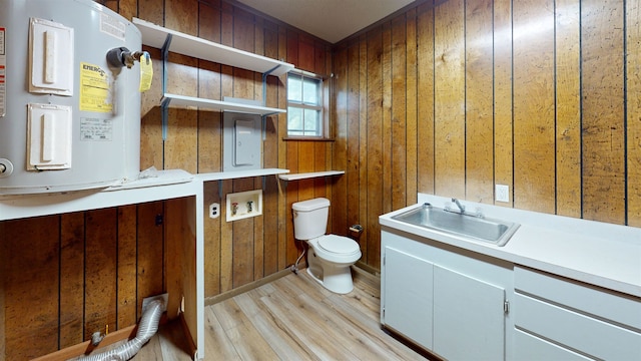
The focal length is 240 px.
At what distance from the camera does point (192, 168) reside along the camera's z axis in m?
1.84

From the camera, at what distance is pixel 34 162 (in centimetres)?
84

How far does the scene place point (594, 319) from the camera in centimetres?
94

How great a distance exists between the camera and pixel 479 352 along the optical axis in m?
1.25

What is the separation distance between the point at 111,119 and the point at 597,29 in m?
2.38

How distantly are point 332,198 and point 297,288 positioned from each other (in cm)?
103

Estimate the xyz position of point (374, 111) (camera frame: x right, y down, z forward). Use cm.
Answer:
(52, -66, 236)

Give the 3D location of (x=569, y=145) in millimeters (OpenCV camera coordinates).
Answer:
(1403, -195, 1378)

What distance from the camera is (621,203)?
125 cm

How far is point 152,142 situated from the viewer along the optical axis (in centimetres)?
165

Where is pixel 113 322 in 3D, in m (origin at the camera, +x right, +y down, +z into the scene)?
(-1.34, 0.92, 1.58)

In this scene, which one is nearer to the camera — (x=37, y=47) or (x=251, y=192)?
(x=37, y=47)

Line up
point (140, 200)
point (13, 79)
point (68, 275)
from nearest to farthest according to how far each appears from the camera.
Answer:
1. point (13, 79)
2. point (140, 200)
3. point (68, 275)

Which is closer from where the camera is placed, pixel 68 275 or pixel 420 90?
pixel 68 275

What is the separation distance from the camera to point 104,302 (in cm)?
154

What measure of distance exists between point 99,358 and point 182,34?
6.35ft

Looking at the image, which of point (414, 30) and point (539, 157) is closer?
point (539, 157)

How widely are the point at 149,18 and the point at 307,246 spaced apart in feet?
7.30

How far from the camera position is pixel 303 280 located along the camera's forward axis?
2346mm

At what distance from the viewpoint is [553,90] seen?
1411 millimetres

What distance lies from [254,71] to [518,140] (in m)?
2.03

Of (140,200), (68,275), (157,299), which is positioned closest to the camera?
(140,200)

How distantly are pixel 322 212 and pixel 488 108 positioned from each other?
160 centimetres
